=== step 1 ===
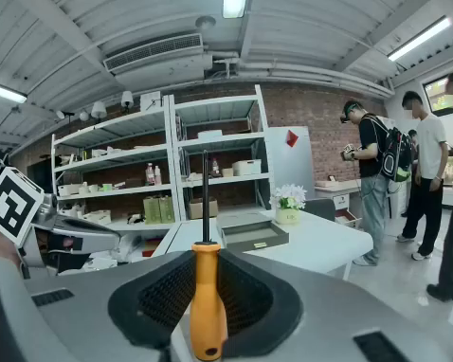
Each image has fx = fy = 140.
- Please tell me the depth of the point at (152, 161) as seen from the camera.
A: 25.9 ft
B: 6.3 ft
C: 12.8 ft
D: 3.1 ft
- B
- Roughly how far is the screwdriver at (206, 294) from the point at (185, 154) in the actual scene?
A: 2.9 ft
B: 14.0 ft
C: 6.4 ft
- C
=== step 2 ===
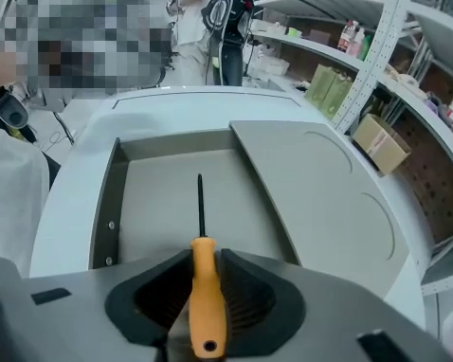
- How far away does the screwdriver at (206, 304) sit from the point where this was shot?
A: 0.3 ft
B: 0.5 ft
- A
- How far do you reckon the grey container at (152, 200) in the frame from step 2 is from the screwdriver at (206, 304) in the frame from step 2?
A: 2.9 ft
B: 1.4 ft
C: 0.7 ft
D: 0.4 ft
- D
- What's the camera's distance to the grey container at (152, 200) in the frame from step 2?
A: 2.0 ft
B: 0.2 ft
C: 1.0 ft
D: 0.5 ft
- D
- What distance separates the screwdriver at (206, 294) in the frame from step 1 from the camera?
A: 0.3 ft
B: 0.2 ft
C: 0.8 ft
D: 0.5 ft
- A
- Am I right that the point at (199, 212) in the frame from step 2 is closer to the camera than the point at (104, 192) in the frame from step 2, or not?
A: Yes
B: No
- B
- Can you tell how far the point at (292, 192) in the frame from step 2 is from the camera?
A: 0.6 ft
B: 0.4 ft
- B
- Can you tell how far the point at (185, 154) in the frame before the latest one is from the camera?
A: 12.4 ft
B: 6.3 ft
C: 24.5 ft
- B
